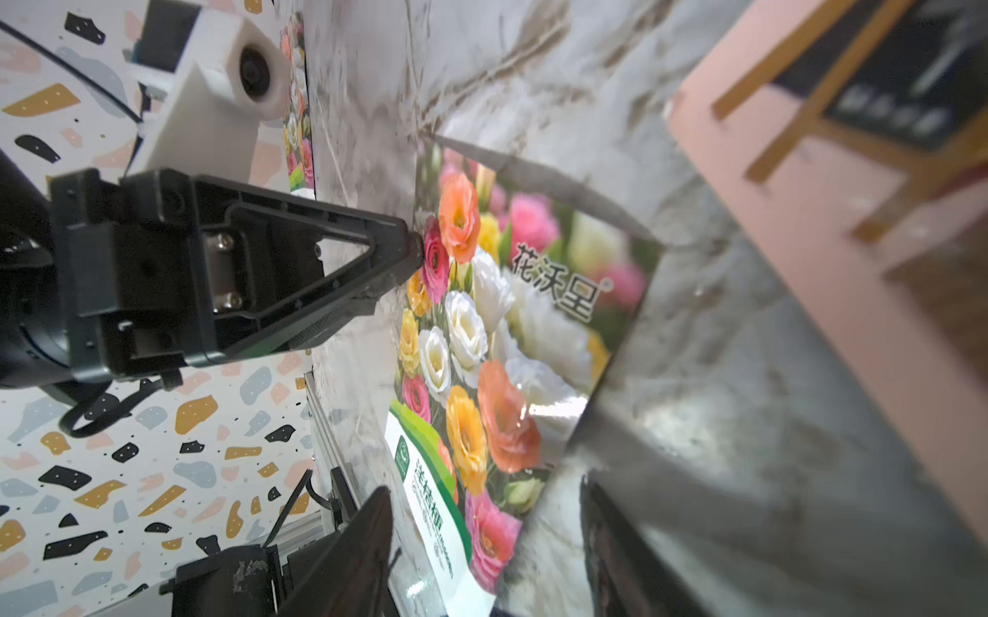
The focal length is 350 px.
- gripper translation to the glossy flower packet seen at (523,294): 1.0 centimeters right, 4.6 centimeters up, 2.9 centimeters forward.
